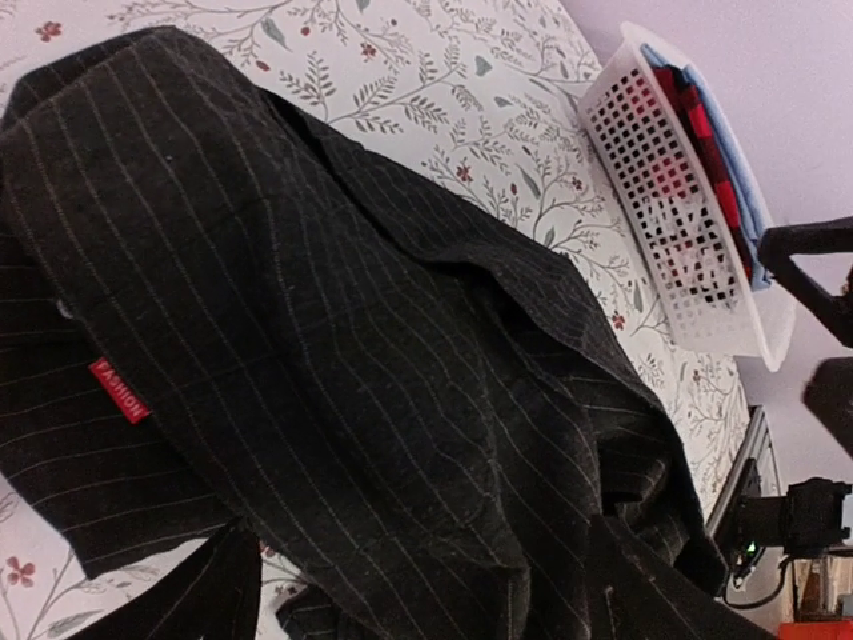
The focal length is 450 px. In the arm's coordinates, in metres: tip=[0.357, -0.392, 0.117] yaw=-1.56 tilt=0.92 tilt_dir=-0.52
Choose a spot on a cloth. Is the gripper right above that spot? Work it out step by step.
Cloth: at (397, 386)
Going straight down, the gripper lands at: (340, 518)
Error right in the picture ≈ 0.010 m
Error up in the picture ≈ 0.041 m
Picture right, in the arm's axes = (cos(yaw), sin(yaw)) = (cos(-1.56), sin(-1.56)) = (0.011, -1.000)
Picture up, in the arm's axes = (-sin(yaw), cos(yaw)) = (1.000, 0.011)
Move = error right × picture right + error up × picture up = 0.010 × (0.011, -1.000) + 0.041 × (1.000, 0.011) = (0.041, -0.010) m
Target = tip + move = (0.357, -0.392) + (0.041, -0.010) = (0.398, -0.402) m
Distance to move = √(0.041² + (-0.010)²) = 0.042 m
Lined up (within 0.02 m)? 0.042 ≥ 0.02, so no
